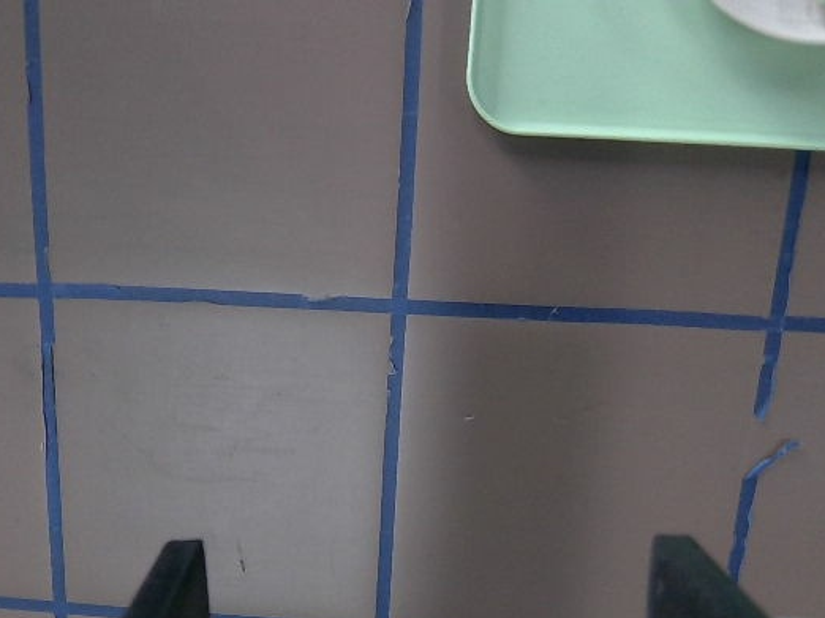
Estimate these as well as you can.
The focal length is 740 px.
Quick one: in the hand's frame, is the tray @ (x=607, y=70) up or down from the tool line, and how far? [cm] 16.0 cm up.
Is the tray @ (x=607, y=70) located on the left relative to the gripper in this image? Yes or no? No
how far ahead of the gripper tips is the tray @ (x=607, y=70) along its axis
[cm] 32.6 cm forward.
